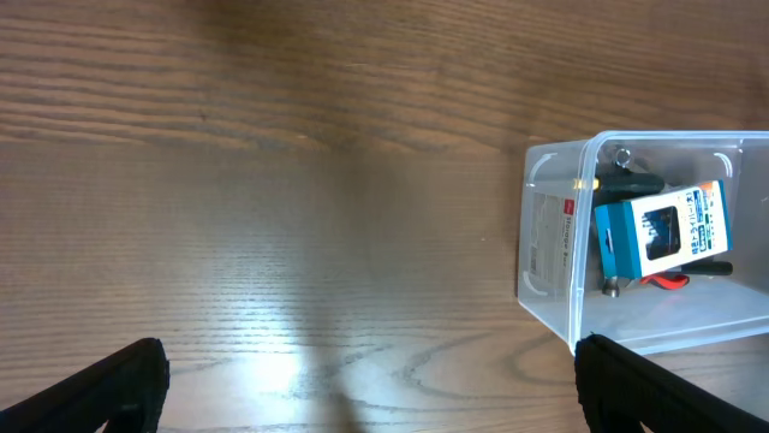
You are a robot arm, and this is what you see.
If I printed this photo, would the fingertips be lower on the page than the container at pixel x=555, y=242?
yes
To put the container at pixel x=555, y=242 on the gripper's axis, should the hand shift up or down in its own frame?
down
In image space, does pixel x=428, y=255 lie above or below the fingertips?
above
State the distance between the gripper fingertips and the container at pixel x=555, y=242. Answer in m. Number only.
0.278
